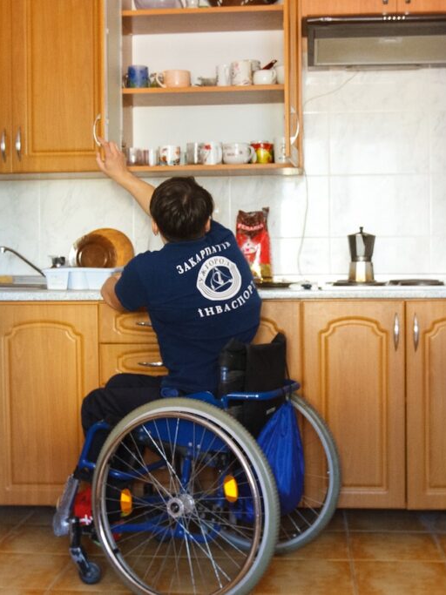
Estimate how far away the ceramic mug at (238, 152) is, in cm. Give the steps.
Endpoints: (222, 153), (254, 153)
Physical span: about 12.0 cm
Span in the image = 254 - 222 = 32 px
Focal length: about 720 px
Depth = focal length * physical span / span in the image = 720 * 12.0 / 32 = 270.0 cm
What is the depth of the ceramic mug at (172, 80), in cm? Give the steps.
Endpoints: (154, 79), (191, 78)
Physical span: about 14.0 cm
Span in the image = sqrt((191 - 154)^2 + (79 - 78)^2) = 37 px
Depth = focal length * physical span / span in the image = 720 * 14.0 / 37 = 272.4 cm
